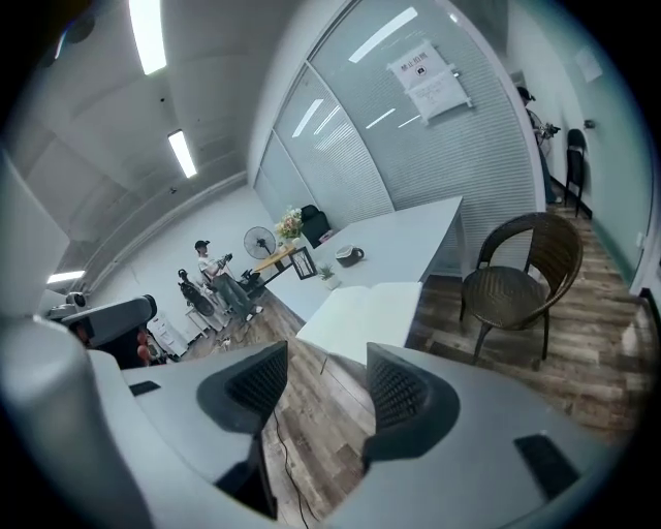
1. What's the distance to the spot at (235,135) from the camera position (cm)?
245.7 centimeters
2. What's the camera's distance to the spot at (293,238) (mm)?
926 millimeters
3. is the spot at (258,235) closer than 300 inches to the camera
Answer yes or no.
Yes
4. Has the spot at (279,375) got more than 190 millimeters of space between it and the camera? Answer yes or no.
No
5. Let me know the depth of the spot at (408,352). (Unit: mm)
73 millimeters
